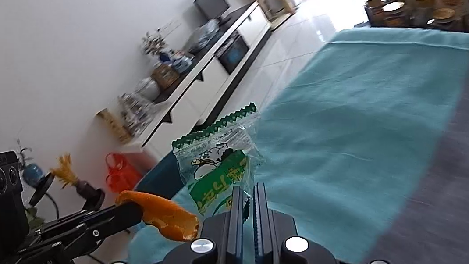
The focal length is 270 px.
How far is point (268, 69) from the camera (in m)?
2.114
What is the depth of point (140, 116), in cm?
170.5
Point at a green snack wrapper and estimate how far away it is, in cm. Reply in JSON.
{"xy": [217, 157], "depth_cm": 15.1}
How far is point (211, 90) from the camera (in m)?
1.960
